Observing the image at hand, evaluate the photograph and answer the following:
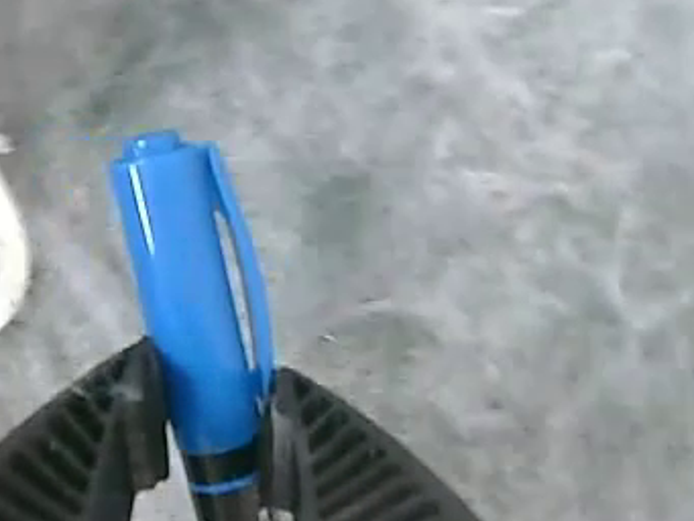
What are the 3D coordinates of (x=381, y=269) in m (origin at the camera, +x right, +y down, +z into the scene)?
(0.007, 0.002, 0.178)

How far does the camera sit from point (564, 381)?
18.8 cm

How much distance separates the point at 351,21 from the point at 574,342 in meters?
0.077

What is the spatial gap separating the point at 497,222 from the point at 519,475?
51mm

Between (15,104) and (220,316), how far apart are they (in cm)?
6.6

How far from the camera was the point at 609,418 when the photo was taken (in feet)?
0.627

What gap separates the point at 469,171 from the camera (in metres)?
0.179

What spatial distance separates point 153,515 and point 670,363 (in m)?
0.107

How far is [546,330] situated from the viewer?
18.6 centimetres

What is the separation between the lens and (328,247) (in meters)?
0.175

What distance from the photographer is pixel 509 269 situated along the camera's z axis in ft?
0.601

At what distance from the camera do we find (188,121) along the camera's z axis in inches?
6.59

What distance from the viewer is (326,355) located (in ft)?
0.585

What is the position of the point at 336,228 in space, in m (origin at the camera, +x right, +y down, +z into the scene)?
(-0.002, -0.006, 0.175)

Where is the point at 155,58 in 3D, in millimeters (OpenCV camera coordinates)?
(-35, -37, 165)

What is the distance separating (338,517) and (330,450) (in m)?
0.013

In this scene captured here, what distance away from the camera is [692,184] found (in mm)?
188

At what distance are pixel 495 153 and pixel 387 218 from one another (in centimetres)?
2.4
